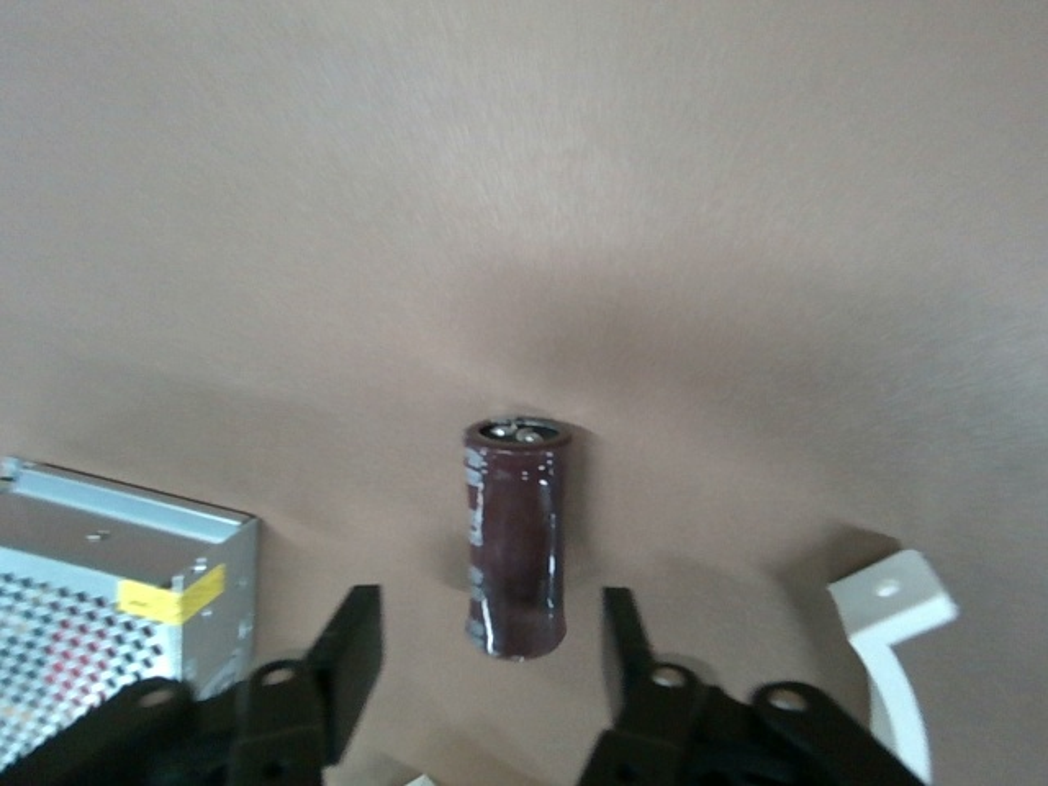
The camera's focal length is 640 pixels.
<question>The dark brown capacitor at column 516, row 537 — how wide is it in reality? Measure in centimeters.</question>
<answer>I'd put it at 2.5 cm.</answer>
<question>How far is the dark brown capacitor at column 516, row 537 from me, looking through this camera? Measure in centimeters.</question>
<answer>16.2 cm.</answer>
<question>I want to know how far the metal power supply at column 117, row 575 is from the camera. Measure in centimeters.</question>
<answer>About 17.5 cm from the camera.</answer>
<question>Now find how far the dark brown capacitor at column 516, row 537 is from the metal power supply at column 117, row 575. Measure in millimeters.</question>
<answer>roughly 113 mm</answer>
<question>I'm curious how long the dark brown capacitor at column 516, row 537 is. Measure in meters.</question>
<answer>Maybe 0.065 m.</answer>
